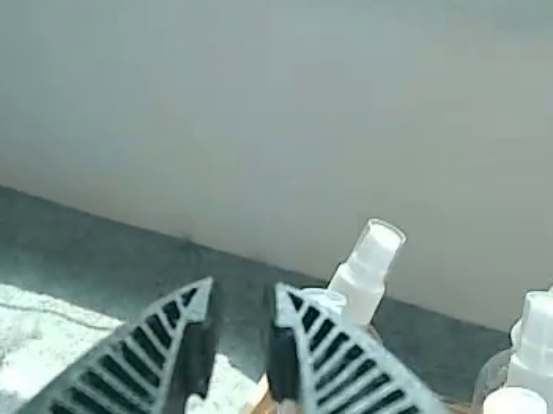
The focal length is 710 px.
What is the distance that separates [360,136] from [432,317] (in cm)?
13.6

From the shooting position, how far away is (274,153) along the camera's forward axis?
505mm

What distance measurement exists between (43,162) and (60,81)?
76 mm

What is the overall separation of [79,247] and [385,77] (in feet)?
0.844

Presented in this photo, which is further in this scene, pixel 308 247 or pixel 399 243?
pixel 308 247

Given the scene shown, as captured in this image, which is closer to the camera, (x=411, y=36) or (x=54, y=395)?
(x=54, y=395)

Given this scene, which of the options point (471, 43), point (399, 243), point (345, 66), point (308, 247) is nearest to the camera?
point (399, 243)

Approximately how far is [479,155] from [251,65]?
0.164m

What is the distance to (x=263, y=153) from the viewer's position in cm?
50.8

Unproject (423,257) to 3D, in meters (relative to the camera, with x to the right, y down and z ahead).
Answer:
(0.101, 0.035, 0.491)

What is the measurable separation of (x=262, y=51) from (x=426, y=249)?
0.176 meters

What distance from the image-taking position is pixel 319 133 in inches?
19.13

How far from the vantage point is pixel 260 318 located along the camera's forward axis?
0.476 meters

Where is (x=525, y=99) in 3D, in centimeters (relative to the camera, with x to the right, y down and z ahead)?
(15.1, -6.5, 42.5)

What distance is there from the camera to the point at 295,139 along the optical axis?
49.5 centimetres

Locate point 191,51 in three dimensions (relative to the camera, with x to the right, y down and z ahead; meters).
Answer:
(-0.060, -0.111, 0.498)

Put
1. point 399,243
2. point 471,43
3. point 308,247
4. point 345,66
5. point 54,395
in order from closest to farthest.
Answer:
point 54,395
point 399,243
point 471,43
point 345,66
point 308,247

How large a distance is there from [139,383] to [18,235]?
475mm

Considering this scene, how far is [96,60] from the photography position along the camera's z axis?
1.746ft

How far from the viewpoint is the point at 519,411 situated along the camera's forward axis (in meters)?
0.198

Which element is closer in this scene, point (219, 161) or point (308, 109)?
point (308, 109)

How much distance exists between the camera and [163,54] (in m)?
0.508

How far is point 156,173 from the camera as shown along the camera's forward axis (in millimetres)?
550
